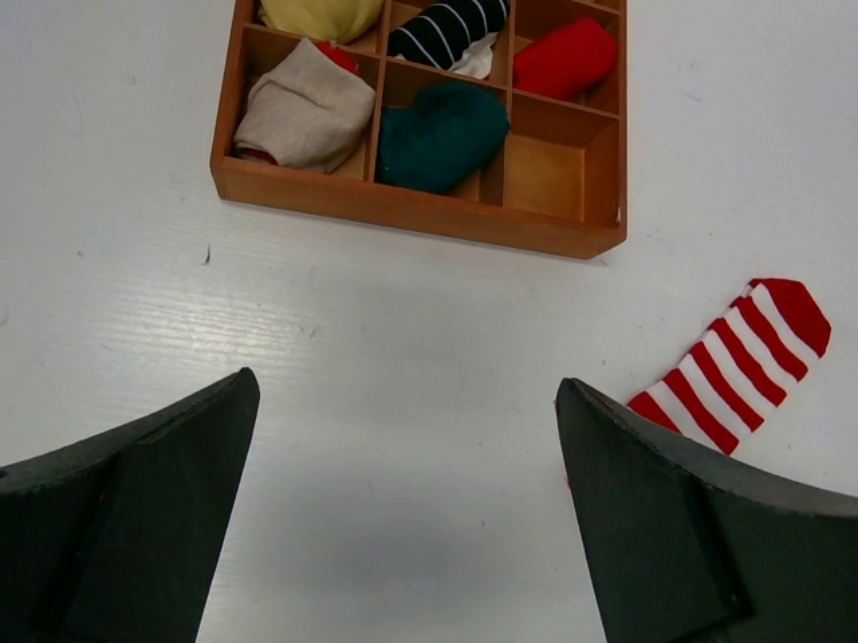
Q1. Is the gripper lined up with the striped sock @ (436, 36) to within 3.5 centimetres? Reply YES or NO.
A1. YES

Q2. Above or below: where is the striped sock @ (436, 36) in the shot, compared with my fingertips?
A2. Above

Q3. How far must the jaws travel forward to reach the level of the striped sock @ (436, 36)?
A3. About 27.7 centimetres

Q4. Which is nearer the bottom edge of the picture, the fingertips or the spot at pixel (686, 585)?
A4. The spot at pixel (686, 585)

